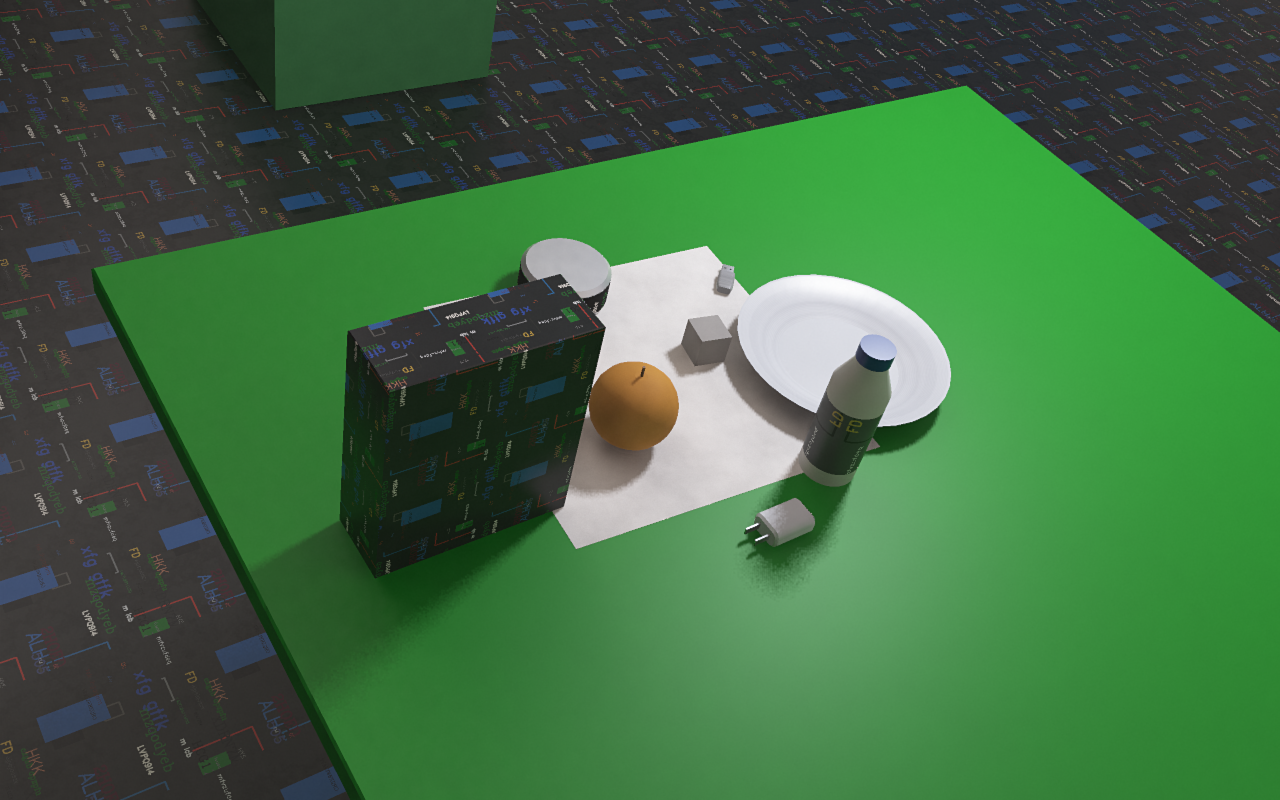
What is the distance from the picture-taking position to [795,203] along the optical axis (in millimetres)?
1363

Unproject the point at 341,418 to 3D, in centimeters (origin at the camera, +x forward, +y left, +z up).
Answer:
(101.6, 24.2, -1.5)

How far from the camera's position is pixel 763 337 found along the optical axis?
1.18 meters

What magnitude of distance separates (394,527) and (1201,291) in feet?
3.19

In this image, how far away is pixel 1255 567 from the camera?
1100 millimetres

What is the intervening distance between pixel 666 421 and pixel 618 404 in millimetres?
43

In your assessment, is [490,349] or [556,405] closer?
[490,349]

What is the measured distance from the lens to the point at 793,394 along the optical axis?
1.12 m

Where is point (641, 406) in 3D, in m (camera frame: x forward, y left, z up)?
(1.006, -0.001, -0.005)

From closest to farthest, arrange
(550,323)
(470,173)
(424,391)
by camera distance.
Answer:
1. (424,391)
2. (550,323)
3. (470,173)

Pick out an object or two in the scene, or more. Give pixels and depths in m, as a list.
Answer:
- plug (782, 523): 1.004 m

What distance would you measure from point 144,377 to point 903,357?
2.230ft

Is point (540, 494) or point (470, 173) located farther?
point (470, 173)

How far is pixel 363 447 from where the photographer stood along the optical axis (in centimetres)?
85.0

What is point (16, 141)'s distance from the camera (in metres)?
2.51

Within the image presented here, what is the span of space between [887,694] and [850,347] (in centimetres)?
38.2

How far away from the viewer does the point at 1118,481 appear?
114.5 centimetres

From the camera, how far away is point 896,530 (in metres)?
1.05
